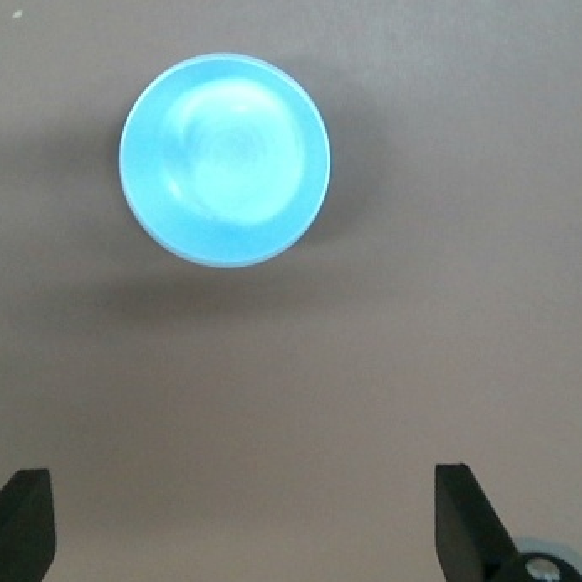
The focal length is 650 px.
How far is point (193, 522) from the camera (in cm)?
47.3
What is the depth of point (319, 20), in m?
0.40
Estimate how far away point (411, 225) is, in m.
0.42
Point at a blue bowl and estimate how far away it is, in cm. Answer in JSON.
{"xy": [225, 156], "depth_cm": 41.2}
